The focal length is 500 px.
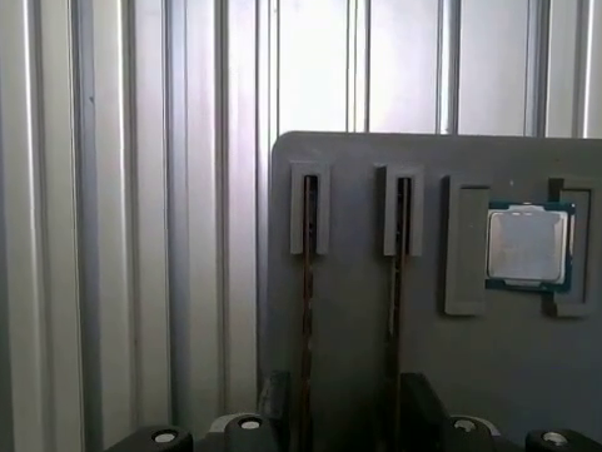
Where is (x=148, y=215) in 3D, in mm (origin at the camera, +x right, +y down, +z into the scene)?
(-67, -4, 217)

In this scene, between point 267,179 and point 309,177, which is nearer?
point 309,177

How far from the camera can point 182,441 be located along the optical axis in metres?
0.101

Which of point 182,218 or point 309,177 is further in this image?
point 182,218

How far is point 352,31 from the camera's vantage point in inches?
8.37

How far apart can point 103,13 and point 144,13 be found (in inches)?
0.69

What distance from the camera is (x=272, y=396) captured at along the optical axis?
13.4cm

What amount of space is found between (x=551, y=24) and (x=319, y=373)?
0.182 metres

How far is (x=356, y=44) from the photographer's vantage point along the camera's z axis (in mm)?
213

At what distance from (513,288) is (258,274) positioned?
111 millimetres

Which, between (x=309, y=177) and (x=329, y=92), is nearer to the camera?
(x=309, y=177)

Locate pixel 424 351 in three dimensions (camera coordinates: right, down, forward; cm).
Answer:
(5.4, 5.5, 21.3)

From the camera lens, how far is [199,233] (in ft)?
0.714

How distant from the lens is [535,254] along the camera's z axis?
7.93 inches

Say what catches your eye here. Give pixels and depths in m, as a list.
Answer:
- tray [498,367]: 0.214 m
- ram [394,279]: 0.207 m

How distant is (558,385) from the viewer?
8.42 inches

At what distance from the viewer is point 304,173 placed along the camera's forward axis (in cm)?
19.3

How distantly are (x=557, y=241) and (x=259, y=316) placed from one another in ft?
0.426
